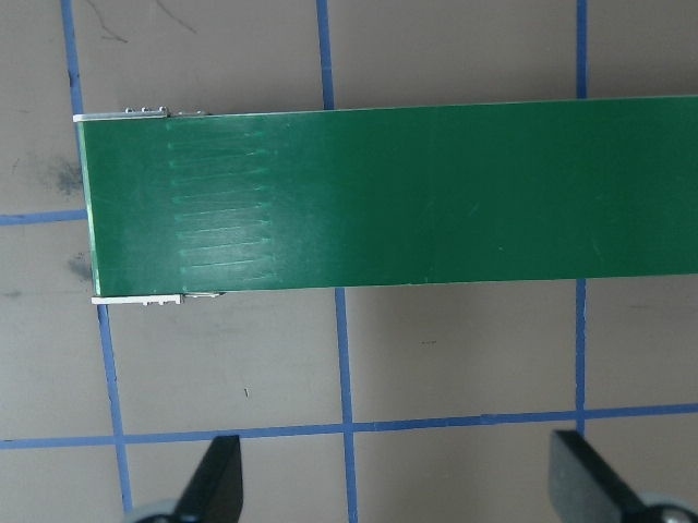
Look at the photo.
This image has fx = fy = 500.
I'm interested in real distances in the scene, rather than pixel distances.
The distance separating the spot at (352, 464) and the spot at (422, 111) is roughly 36.1 cm.
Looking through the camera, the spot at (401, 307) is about 50.7 cm away.
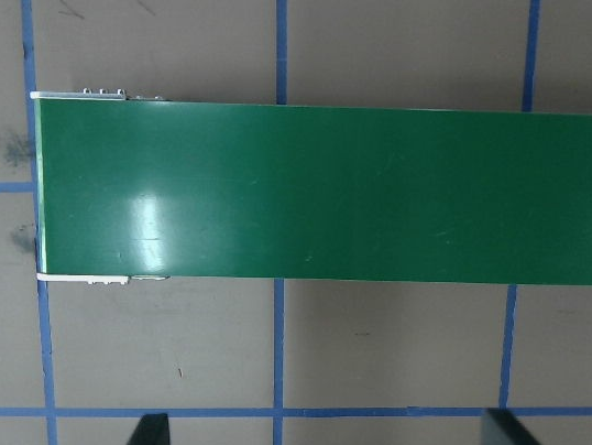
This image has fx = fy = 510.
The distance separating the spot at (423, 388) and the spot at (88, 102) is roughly 42.9 cm.
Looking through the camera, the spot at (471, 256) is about 45.3 cm away.
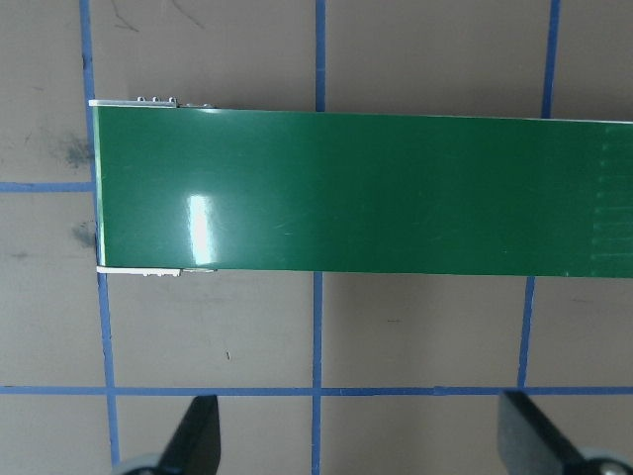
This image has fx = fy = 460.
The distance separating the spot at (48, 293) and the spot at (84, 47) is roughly 27.0 cm.
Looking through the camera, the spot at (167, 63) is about 47.6 cm away.
